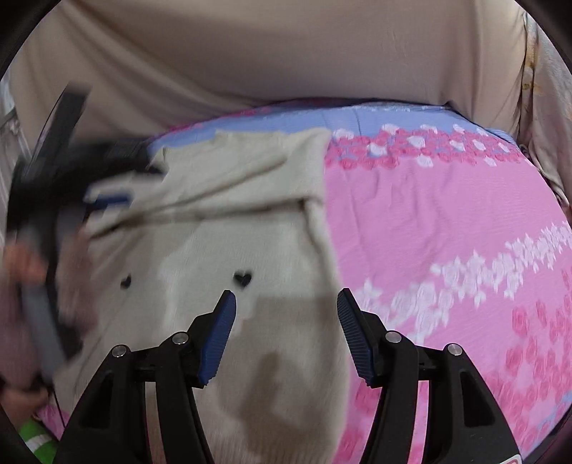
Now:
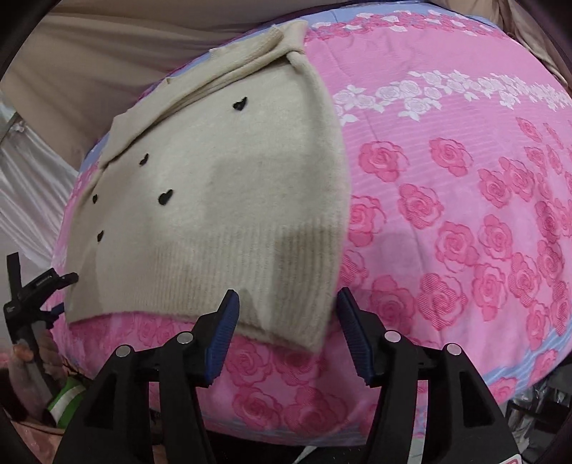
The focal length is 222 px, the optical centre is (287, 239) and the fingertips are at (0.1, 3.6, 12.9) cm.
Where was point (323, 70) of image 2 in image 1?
[341, 240]
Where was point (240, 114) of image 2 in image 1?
[243, 293]
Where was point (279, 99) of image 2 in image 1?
[290, 293]
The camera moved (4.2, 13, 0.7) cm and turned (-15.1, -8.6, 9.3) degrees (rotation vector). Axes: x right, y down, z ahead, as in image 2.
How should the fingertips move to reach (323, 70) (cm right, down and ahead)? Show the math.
Match in image 1: (341, 240)
Lens distortion: too large to triangulate
Depth by eye ~ 20.3 cm
Right of the camera ~ 4.3 cm
Down from the camera ~ -20.0 cm
From the fingertips = (right, down, depth) - fingertips = (4.3, -20.0, 20.3) - (0.1, 3.6, 12.9) = (4.2, -23.6, 7.4) cm
Between the fingers? no
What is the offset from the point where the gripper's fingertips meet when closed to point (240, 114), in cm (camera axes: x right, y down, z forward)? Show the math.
Match in image 1: (243, 293)
Lens distortion: too large to triangulate
Depth by eye ~ 20.1 cm
Right of the camera ~ -4.9 cm
Down from the camera ~ -13.1 cm
From the fingertips = (right, down, depth) - fingertips = (-4.9, -13.1, 20.1) - (0.1, 3.6, 12.9) = (-5.0, -16.7, 7.2) cm
Between the fingers? no
